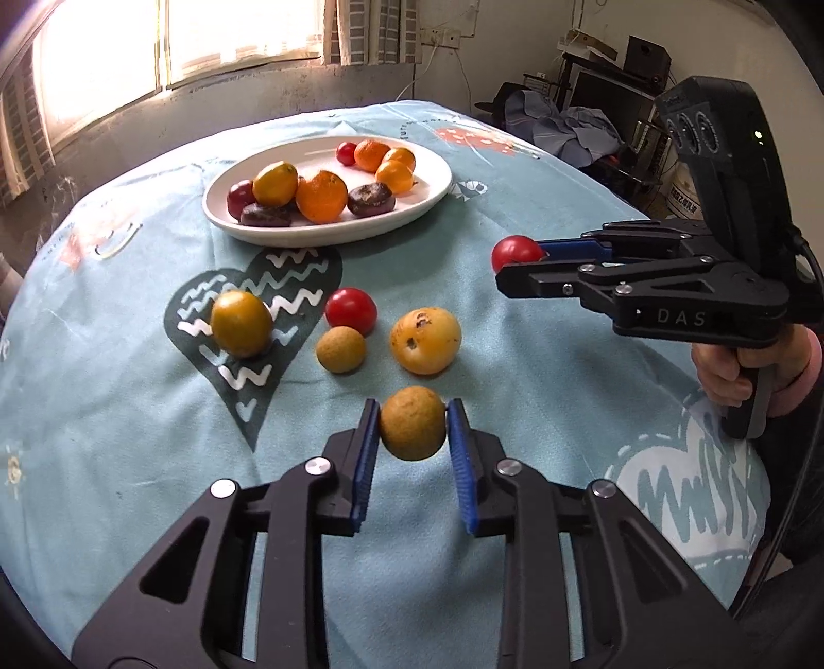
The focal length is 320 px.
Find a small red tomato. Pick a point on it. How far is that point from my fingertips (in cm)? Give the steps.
Where the fingertips would meet: at (411, 408), depth ≈ 13.1 cm
Small red tomato: at (350, 307), depth ≈ 18.1 cm
Forward = object depth - fingertip depth = 18.1 - 13.1 = 5.0 cm
Right of the fingertips ≈ -3.6 cm
Down from the fingertips ≈ -4.5 cm
Straight-line distance = sqrt(forward^2 + right^2 + down^2) = sqrt(5.0^2 + (-3.6)^2 + (-4.5)^2) = 7.6 cm
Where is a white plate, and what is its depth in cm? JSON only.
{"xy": [313, 154], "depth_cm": 35.3}
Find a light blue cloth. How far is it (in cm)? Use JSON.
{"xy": [645, 428], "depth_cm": 15.4}
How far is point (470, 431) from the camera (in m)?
0.10
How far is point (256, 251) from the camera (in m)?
0.23
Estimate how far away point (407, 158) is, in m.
0.31
